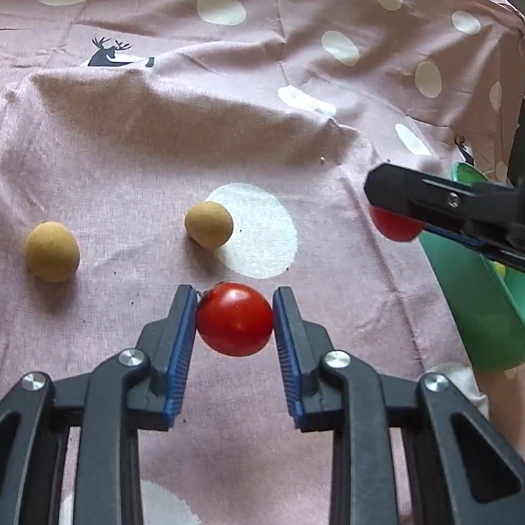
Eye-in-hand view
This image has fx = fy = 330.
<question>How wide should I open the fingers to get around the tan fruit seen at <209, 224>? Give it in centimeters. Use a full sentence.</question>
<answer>A grasp on the tan fruit seen at <209, 224> requires a jaw opening of about 2.6 centimeters.</answer>
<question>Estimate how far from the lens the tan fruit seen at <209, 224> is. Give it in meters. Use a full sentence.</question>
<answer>From where the picture was taken, the tan fruit seen at <209, 224> is about 0.175 meters away.</answer>
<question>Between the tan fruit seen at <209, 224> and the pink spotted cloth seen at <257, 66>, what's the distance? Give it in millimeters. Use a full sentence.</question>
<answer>The actual distance between the tan fruit seen at <209, 224> and the pink spotted cloth seen at <257, 66> is close to 227 millimeters.</answer>
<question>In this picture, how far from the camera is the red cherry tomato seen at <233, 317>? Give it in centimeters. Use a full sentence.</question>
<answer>The camera is separated from the red cherry tomato seen at <233, 317> by 10.5 centimeters.</answer>
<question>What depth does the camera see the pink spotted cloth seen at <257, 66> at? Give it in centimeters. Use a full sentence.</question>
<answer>The range from the camera to the pink spotted cloth seen at <257, 66> is 32.9 centimeters.</answer>
